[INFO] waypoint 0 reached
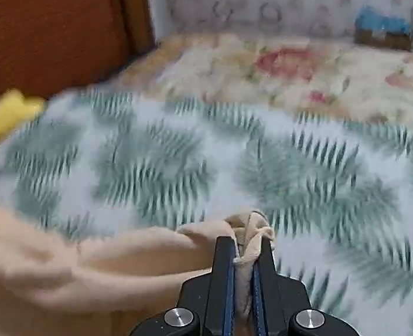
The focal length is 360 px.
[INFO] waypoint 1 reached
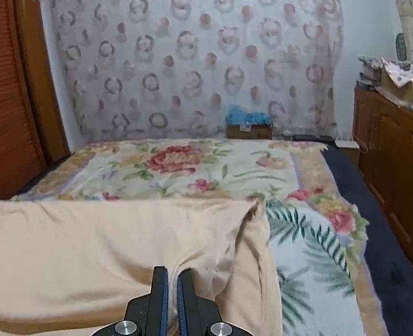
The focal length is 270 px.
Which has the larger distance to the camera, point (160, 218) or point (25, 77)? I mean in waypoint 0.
point (25, 77)
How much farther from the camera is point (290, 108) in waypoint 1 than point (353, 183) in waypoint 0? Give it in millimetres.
1612
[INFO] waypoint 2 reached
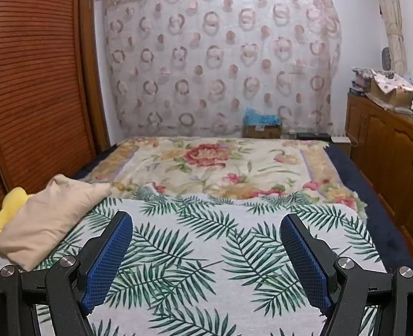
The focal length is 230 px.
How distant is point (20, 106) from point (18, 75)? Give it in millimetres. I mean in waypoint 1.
171
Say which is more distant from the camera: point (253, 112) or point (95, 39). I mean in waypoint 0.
point (95, 39)
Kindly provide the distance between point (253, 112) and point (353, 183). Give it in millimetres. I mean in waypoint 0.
201
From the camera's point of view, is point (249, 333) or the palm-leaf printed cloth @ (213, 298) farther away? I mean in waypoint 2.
palm-leaf printed cloth @ (213, 298)
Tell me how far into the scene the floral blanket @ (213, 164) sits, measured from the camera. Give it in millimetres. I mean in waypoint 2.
1217
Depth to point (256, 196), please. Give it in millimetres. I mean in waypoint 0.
385
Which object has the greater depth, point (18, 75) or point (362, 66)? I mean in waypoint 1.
point (362, 66)
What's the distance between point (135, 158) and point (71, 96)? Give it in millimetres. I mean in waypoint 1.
1285
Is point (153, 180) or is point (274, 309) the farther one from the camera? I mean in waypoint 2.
point (153, 180)
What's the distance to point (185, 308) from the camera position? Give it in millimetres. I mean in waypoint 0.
79
